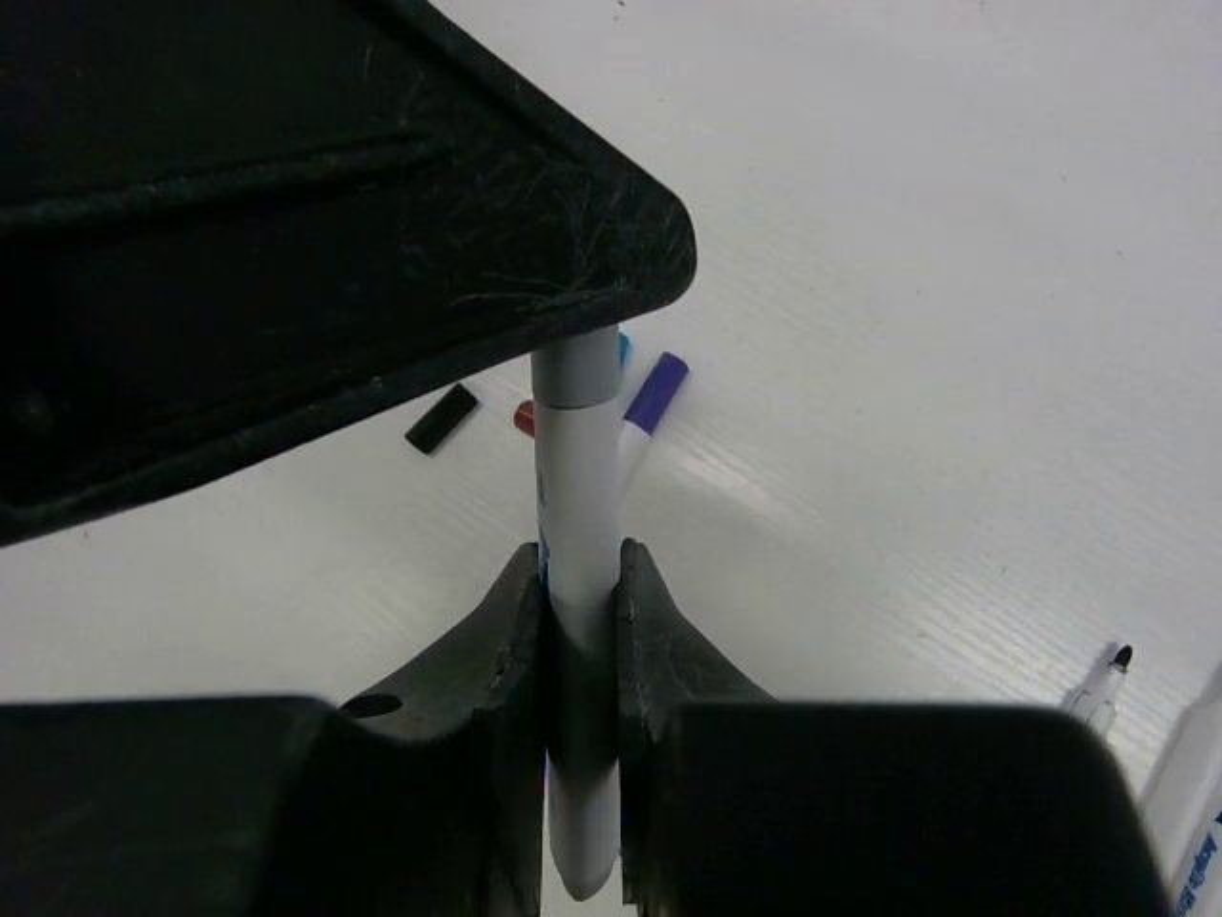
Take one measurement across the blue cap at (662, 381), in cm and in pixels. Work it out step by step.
True span ≈ 2.9 cm
Endpoints: (638, 425), (677, 357)
Apparent span = √((677 - 638)² + (425 - 357)²) = 78 px
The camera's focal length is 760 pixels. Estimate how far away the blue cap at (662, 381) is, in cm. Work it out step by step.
Depth = focal length · true span / apparent span = 760 · 2.9 / 78 = 28.3 cm
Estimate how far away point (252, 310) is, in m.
0.070
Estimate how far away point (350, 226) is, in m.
0.073
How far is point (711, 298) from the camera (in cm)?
28.6
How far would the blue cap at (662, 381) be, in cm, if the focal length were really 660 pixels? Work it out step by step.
Depth = focal length · true span / apparent span = 660 · 2.9 / 78 = 24.5 cm
